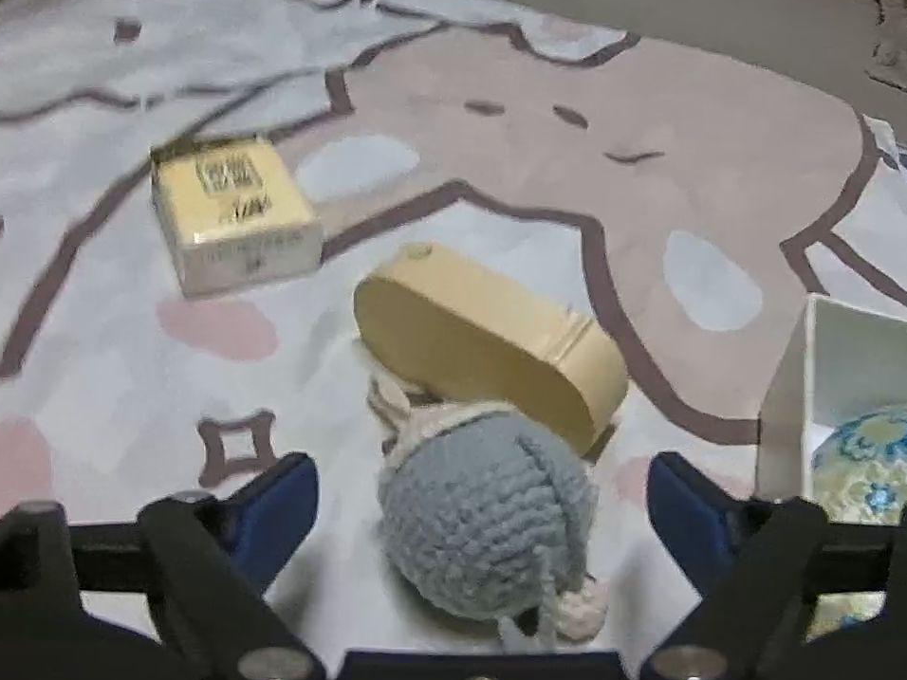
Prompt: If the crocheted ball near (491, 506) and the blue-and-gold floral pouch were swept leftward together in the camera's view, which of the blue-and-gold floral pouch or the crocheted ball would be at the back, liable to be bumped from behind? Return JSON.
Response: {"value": "the blue-and-gold floral pouch"}

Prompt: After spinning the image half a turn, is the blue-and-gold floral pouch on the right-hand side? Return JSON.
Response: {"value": "no"}

